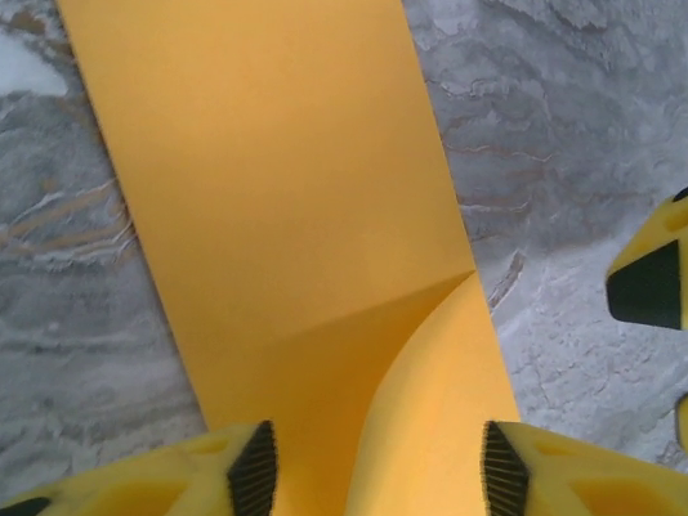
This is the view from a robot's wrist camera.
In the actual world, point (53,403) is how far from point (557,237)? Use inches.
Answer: 6.5 inches
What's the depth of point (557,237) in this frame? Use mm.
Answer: 185 millimetres
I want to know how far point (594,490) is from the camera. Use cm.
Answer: 6.7 centimetres
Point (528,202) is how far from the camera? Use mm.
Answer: 179 millimetres
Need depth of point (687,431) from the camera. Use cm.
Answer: 9.4 centimetres
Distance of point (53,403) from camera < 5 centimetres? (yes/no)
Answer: No
